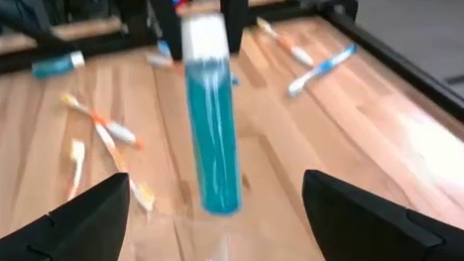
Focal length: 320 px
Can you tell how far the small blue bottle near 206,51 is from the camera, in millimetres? It's about 141 millimetres away.
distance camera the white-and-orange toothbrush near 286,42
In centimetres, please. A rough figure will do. I'd estimate 58 centimetres.
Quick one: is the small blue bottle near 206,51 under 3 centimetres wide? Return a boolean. True
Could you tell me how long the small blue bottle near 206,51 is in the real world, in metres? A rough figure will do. Probably 0.09 metres.
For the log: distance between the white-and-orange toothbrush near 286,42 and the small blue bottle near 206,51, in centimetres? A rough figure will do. roughly 48 centimetres
